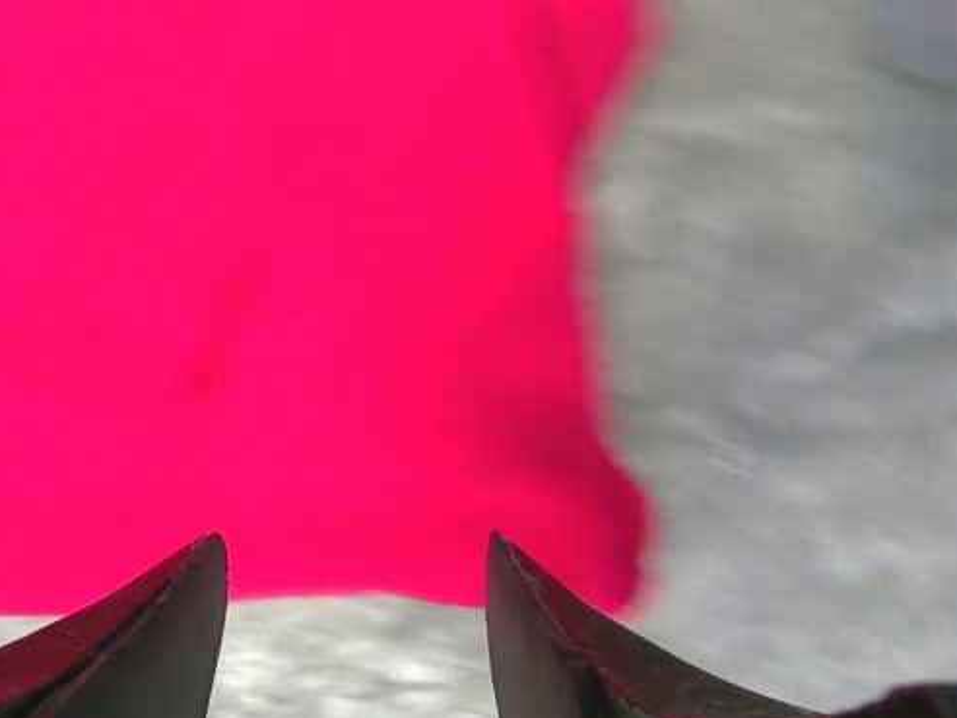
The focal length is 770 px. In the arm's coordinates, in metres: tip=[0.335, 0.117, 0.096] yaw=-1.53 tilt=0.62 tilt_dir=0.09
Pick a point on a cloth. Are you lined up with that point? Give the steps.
Cloth: at (125, 280)
Spot straight below the gripper: (375, 455)
Offset right in the image ≈ -0.071 m
Offset up in the image ≈ 0.051 m
Image right, in the arm's axes = (cos(yaw), sin(yaw)) = (cos(-1.53), sin(-1.53)) = (0.041, -0.999)
Image up, in the arm's axes = (-sin(yaw), cos(yaw)) = (0.999, 0.041)
Move = offset right × image right + offset up × image up = -0.071 × (0.041, -0.999) + 0.051 × (0.999, 0.041) = (0.048, 0.073) m
New position = tip + move = (0.335, 0.117) + (0.048, 0.073) = (0.383, 0.190) m
Distance to move = √(0.048² + 0.073²) = 0.087 m
Lined up (within 0.02 m)? 0.087 ≥ 0.02, so no
